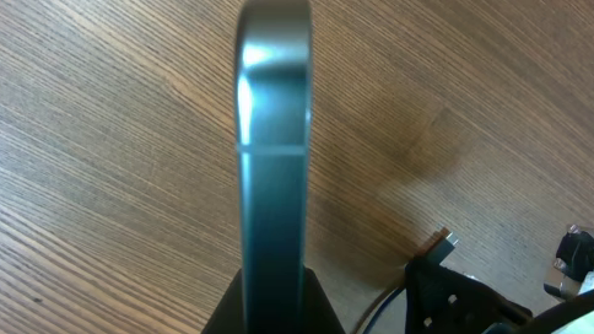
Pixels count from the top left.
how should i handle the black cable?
gently, without yanking or kinking it
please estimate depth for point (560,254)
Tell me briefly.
218 mm or so.
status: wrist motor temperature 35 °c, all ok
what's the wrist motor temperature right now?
35 °c
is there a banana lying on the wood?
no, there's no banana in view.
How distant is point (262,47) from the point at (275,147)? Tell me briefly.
Looks like 14 mm.
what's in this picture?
a shiny blue-grey curved piece sticks up in front of a brown wood-grain surface, with a black cable and some dark hardware with screws at the lower right.
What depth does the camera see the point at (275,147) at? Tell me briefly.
Its depth is about 55 mm.
